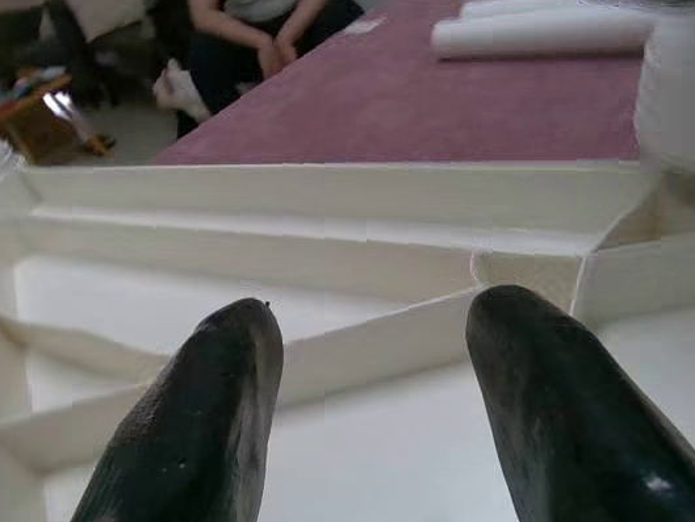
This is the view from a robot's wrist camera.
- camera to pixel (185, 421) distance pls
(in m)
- 0.061 m
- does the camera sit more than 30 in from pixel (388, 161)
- no
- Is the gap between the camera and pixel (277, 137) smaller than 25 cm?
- no
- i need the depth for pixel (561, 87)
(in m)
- 0.350 m
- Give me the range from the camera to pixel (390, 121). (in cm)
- 38.2 cm
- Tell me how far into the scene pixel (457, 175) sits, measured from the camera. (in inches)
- 9.7 in
